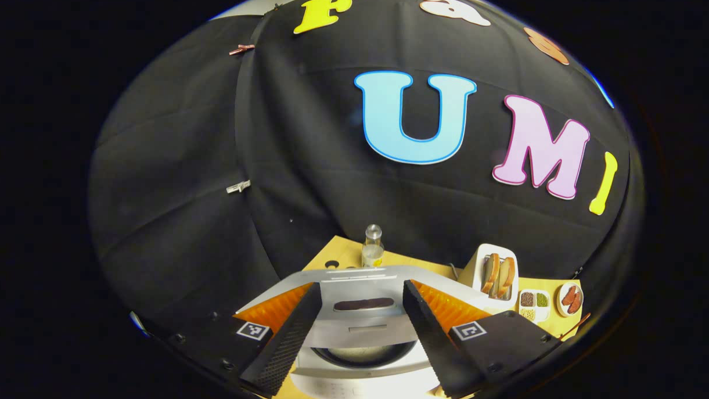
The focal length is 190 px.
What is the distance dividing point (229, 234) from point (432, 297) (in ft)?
2.632

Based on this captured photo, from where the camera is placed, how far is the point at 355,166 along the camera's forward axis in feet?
1.790

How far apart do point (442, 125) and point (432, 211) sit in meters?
0.281

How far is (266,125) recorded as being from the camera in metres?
0.574

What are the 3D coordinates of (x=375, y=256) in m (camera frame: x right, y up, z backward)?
(0.054, -0.169, -0.465)

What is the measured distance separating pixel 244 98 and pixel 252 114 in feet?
0.299

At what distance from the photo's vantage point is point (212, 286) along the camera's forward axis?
571 mm

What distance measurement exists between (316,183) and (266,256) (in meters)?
0.537

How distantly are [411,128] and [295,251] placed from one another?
0.734 metres

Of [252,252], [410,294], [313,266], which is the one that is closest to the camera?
[410,294]

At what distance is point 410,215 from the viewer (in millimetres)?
545

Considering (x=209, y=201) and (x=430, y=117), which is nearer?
(x=430, y=117)

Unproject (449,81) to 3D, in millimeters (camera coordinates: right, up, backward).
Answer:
(238, 352, -339)

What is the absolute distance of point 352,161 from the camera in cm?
54.3

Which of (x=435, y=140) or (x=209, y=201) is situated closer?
(x=435, y=140)

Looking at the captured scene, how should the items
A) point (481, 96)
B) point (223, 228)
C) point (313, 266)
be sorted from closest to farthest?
point (481, 96), point (313, 266), point (223, 228)

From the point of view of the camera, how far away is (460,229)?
1.636 feet

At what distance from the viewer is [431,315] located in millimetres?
84

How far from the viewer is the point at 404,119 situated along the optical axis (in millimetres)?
438

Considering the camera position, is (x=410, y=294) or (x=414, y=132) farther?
(x=414, y=132)

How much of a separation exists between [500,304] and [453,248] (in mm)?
315

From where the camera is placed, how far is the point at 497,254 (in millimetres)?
300

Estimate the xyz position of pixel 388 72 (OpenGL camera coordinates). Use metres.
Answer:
(0.087, 0.395, -0.388)
